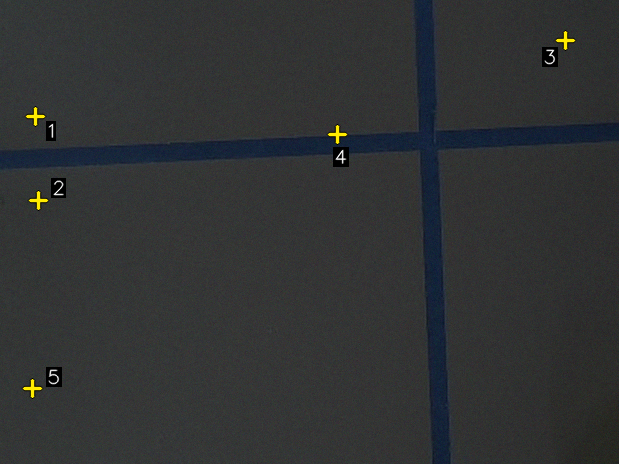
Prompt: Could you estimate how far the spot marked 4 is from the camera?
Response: approximately 38.1 centimetres

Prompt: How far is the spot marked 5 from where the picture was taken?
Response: approximately 38.6 centimetres

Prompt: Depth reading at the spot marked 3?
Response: approximately 37.5 centimetres

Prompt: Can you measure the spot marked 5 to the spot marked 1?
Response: approximately 14.7 centimetres

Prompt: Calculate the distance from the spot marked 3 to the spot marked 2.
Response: approximately 29.4 centimetres

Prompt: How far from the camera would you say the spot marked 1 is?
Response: approximately 39.4 centimetres

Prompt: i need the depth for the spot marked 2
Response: approximately 39.1 centimetres

